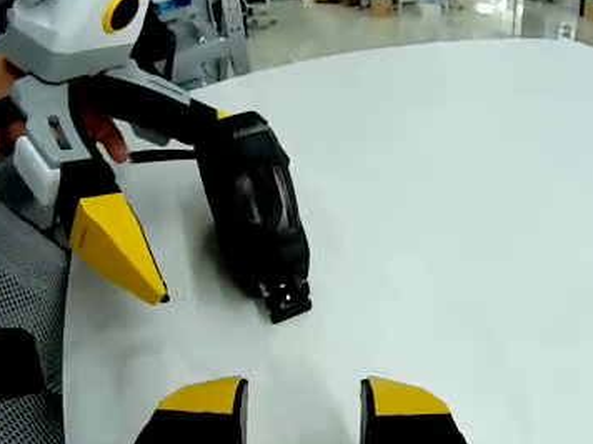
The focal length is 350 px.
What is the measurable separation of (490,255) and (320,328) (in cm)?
11.5

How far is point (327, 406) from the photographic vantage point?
0.490ft

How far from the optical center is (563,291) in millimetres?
167

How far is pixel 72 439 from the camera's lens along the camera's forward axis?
0.451 ft

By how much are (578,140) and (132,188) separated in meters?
0.449

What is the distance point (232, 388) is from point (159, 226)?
186mm

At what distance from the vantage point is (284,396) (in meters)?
0.155

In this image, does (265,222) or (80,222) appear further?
(265,222)

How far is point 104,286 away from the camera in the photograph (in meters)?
0.216

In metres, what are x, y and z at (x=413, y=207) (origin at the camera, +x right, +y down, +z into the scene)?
(0.082, -0.010, 0.236)

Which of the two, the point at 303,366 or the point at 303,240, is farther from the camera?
the point at 303,240

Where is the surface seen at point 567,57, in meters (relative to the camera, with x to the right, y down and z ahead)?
(0.516, -0.307, 0.469)

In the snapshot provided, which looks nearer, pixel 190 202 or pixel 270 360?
pixel 270 360

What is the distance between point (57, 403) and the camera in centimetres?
16.9

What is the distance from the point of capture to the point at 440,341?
16.4cm

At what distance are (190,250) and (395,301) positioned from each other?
13.7 cm

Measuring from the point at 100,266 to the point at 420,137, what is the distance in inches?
10.86

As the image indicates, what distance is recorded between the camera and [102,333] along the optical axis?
0.620ft

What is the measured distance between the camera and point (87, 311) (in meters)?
0.202

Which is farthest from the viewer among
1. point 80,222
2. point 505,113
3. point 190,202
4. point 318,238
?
point 505,113

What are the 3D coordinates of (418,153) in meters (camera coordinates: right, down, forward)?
(0.104, -0.057, 0.282)

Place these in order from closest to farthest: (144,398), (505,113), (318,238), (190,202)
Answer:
(144,398), (318,238), (190,202), (505,113)

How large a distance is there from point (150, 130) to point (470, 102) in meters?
0.330
